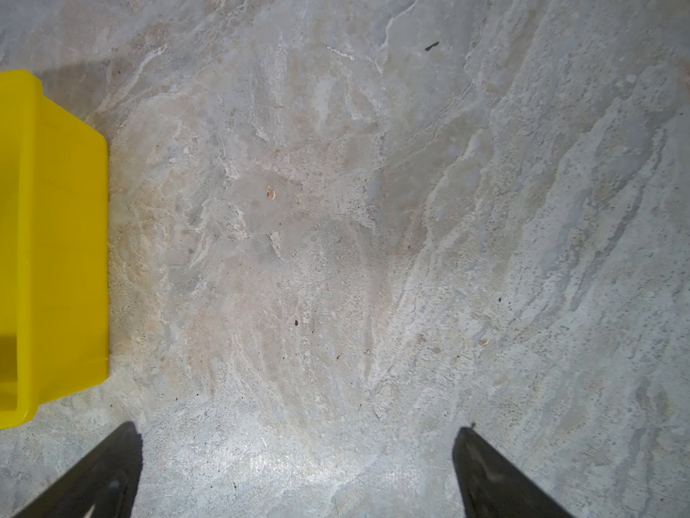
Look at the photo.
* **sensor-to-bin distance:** 0.21 m
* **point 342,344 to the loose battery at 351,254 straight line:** can't see any loose battery
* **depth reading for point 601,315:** 0.22 m
